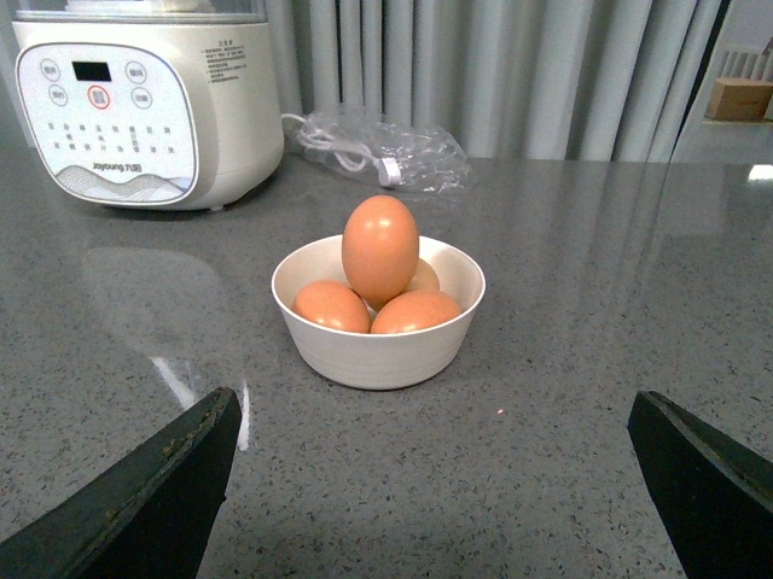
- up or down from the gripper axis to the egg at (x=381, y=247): down
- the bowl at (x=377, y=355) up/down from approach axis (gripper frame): down 0.072 meters
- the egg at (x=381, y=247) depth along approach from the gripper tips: 0.156 meters
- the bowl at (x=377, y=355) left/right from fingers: left 0.013 meters
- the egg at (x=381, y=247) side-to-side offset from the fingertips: left 0.012 meters
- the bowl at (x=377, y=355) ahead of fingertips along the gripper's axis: 0.112 meters
